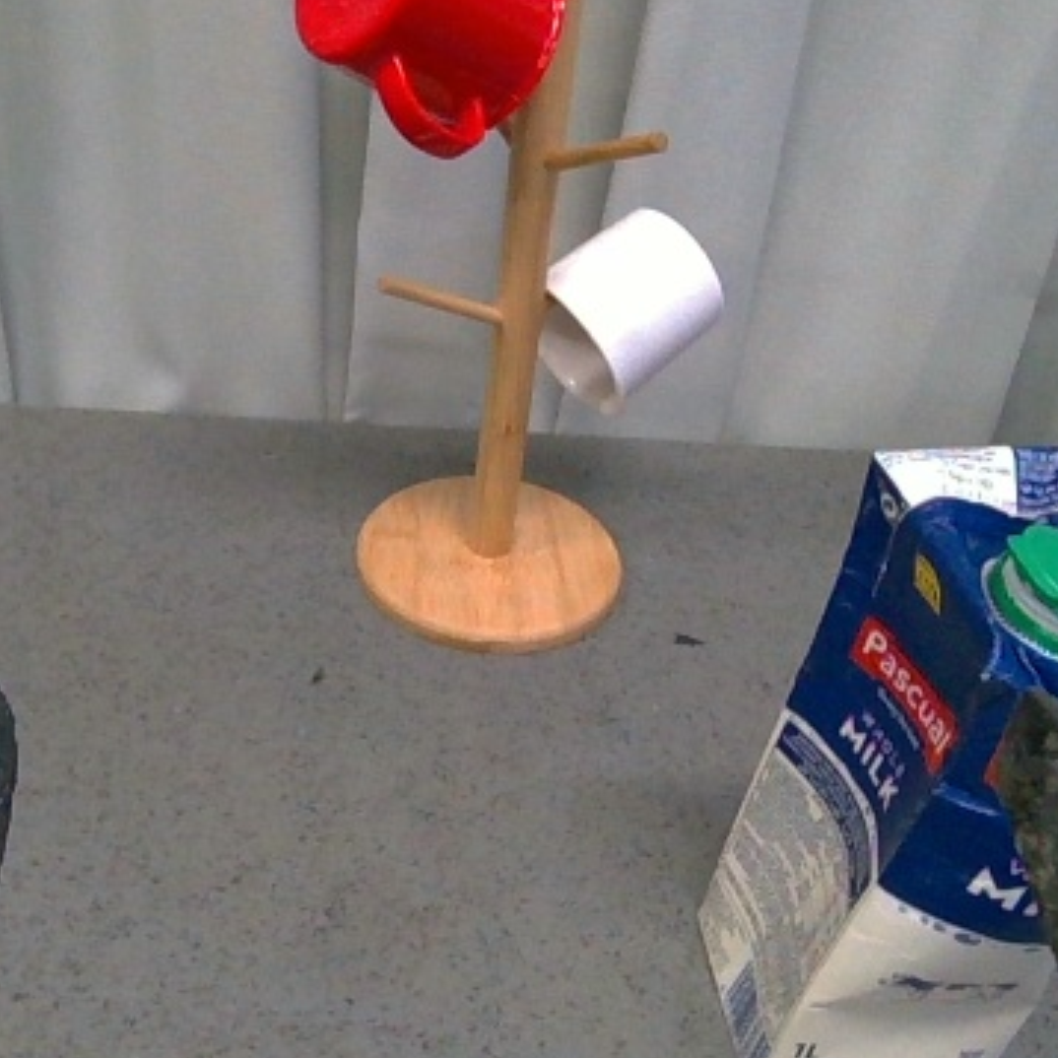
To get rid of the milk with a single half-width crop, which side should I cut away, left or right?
right
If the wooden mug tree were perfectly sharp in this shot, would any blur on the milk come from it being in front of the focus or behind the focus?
in front of the focus
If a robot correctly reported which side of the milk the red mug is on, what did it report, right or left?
left
